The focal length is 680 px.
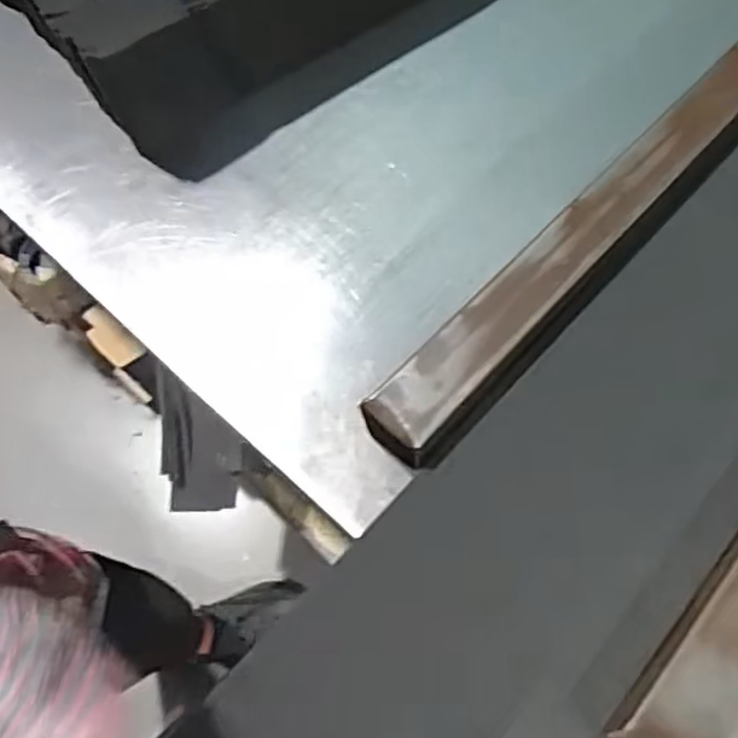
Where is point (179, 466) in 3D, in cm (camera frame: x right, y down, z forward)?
(-24.3, 11.5, 95.6)

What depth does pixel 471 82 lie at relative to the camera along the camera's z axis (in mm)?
557

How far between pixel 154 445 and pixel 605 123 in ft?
3.39

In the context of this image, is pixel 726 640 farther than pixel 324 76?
No

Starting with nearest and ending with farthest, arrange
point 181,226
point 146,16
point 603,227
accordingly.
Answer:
1. point 603,227
2. point 146,16
3. point 181,226

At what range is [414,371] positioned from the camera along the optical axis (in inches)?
15.61

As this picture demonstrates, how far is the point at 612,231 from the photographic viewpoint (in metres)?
0.41

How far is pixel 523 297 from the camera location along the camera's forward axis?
0.41 metres

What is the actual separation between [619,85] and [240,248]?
350 mm

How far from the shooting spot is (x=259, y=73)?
546 mm

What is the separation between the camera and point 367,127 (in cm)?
55.2

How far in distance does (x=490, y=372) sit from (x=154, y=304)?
0.26 m

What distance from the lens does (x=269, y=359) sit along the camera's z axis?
488mm

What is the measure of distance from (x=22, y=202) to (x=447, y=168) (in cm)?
34.2

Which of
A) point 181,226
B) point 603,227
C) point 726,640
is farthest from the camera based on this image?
point 181,226

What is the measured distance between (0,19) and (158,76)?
9.41 inches

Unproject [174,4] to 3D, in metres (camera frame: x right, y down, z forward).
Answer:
(-0.143, -0.267, 0.465)

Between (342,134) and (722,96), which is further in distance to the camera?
(342,134)

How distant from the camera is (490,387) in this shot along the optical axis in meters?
0.40

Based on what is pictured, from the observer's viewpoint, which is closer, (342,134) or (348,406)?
(348,406)

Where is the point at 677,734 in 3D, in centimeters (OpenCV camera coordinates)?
(13.8, 15.7, 33.2)

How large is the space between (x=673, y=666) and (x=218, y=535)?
40.71 inches

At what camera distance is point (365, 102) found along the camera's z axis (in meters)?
0.56
